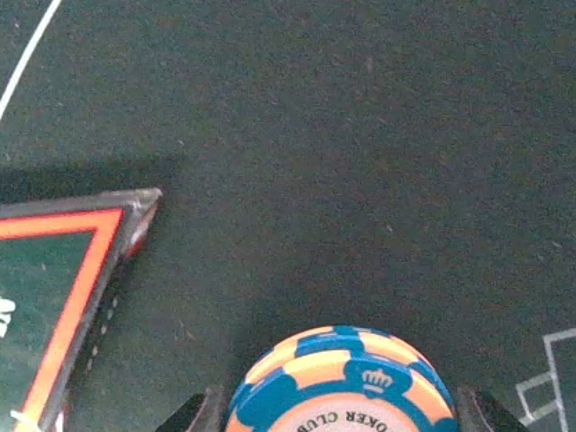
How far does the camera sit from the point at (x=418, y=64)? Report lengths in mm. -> 100
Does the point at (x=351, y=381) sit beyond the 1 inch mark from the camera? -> yes
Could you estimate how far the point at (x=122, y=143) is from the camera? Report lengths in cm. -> 10.3
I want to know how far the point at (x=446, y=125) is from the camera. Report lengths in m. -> 0.101
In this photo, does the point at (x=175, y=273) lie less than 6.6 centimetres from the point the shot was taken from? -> no
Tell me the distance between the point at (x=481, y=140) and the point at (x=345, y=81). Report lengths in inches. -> 1.1
